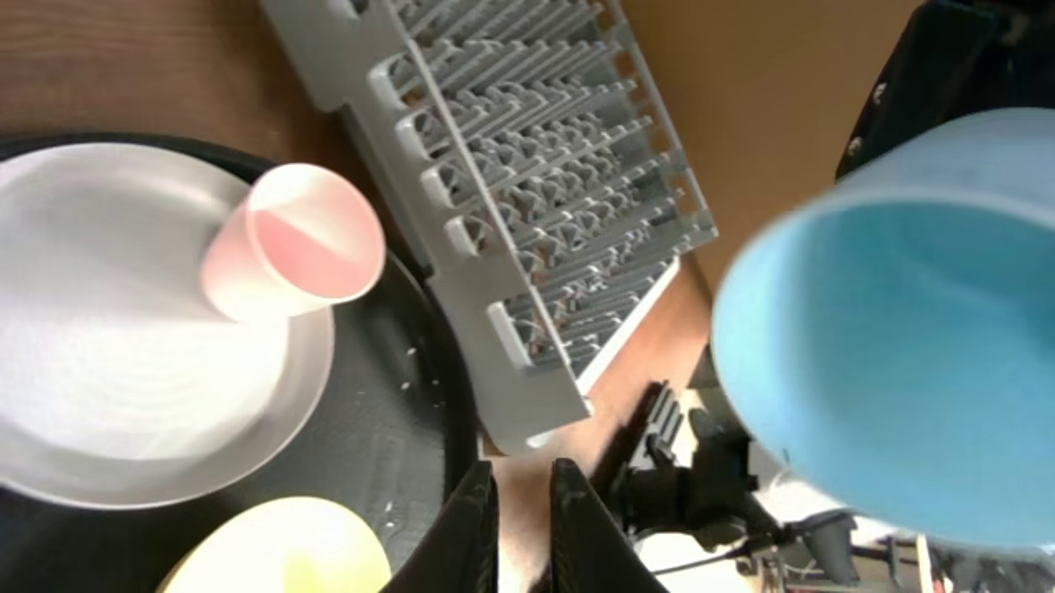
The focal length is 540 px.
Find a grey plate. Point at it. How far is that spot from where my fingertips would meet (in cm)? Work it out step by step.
Where the fingertips would meet: pixel (522, 487), depth ≈ 9.5 cm
Grey plate: pixel (159, 396), depth ≈ 27.7 cm
Ahead = object depth - fingertip depth = 27.7 - 9.5 = 18.2 cm
Right of the fingertips ≈ -19.2 cm
Down from the fingertips ≈ 1.7 cm
Straight-line distance = √(ahead² + right² + down²) = √(18.2² + (-19.2)² + 1.7²) = 26.5 cm
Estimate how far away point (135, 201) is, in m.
0.292
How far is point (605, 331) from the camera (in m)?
0.599
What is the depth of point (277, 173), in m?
0.268
